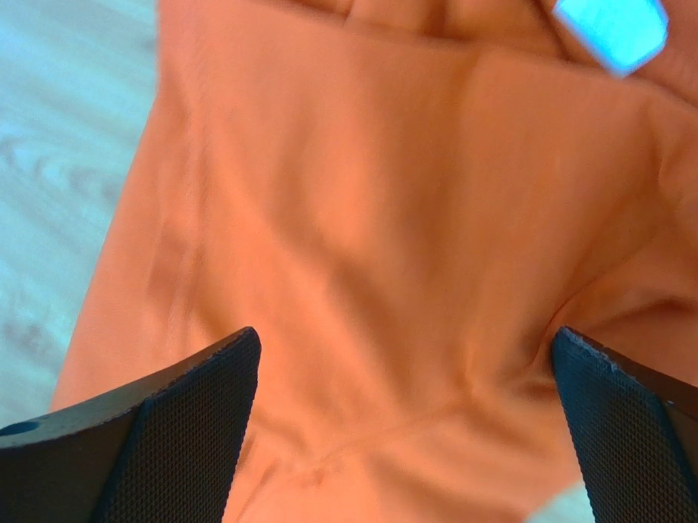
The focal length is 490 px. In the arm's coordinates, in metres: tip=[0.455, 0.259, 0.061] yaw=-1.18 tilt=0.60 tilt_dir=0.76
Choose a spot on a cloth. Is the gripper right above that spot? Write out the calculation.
Cloth: at (410, 262)
Where the gripper would land: (433, 286)
Error right in the picture ≈ -0.008 m
Error up in the picture ≈ 0.009 m
Picture right, in the arm's axes = (cos(yaw), sin(yaw)) = (cos(-1.18), sin(-1.18)) = (0.381, -0.925)
Picture up, in the arm's axes = (-sin(yaw), cos(yaw)) = (0.925, 0.381)
Move = error right · picture right + error up · picture up = -0.008 · (0.381, -0.925) + 0.009 · (0.925, 0.381) = (0.005, 0.011) m
Target = tip + move = (0.455, 0.259) + (0.005, 0.011) = (0.460, 0.270) m
Length of the move = √(0.005² + 0.011²) = 0.012 m
Lined up (within 0.02 m)? 0.012 < 0.02, so yes
